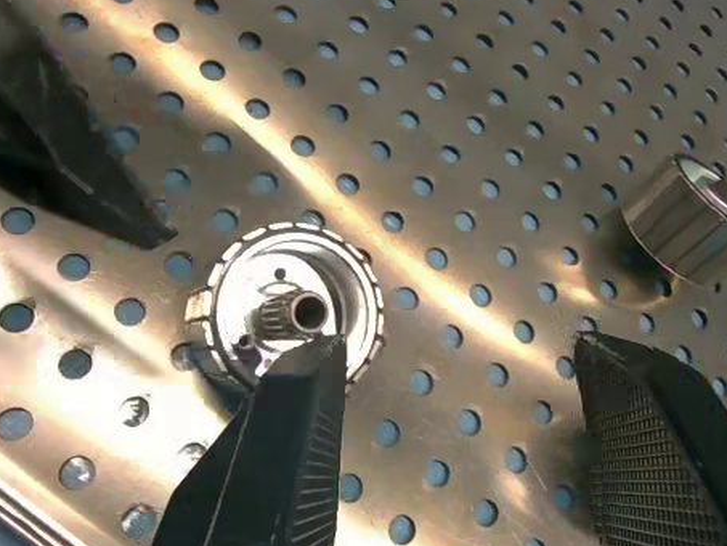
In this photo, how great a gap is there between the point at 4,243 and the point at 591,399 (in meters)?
0.132

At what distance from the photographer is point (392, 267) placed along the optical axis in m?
0.185

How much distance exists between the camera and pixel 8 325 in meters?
0.144

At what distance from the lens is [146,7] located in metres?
0.187

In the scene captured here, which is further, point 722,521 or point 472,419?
point 472,419

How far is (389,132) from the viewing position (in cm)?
20.3

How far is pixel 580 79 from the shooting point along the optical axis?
249 mm

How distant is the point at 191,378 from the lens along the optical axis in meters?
0.153

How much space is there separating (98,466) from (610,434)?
108 millimetres

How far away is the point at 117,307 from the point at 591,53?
0.695 feet

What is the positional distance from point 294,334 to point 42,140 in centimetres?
7.9

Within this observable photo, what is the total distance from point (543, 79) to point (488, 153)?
0.048m

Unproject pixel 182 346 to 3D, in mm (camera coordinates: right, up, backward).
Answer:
(-44, -18, -155)

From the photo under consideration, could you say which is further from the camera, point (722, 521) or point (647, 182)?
point (647, 182)

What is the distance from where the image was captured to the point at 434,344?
181 mm

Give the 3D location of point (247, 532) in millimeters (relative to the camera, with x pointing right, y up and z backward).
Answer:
(-12, -26, -63)

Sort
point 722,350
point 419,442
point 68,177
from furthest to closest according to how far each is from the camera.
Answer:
1. point 722,350
2. point 419,442
3. point 68,177

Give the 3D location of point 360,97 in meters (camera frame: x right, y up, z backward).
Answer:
(-0.001, 0.056, -0.203)

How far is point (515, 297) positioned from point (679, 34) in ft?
0.586

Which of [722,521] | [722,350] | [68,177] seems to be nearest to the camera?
[722,521]

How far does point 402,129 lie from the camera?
20.5 centimetres

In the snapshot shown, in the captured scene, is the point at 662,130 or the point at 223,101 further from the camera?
the point at 662,130

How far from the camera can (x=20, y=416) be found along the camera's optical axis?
138mm
